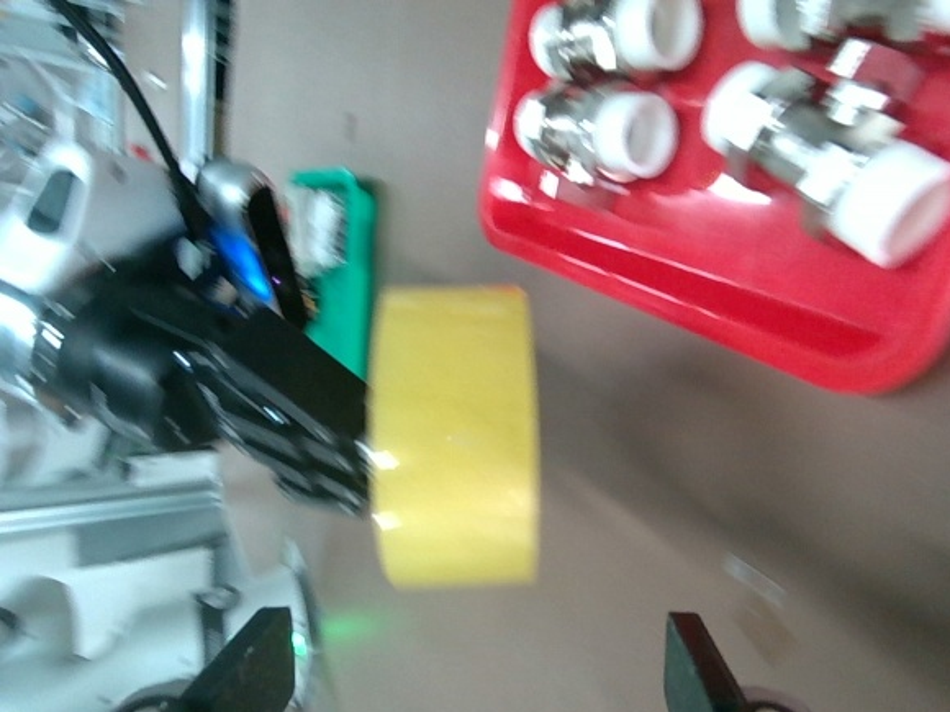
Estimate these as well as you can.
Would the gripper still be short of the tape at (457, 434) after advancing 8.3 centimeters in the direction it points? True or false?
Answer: False
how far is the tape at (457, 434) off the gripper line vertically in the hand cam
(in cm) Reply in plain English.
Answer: Shift 4.2 centimeters up to line up.
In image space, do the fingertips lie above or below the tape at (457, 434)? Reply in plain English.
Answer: In the image, the fingertips are below the tape at (457, 434).
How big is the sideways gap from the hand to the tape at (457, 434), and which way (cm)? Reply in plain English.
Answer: About 1.1 centimeters to the left.
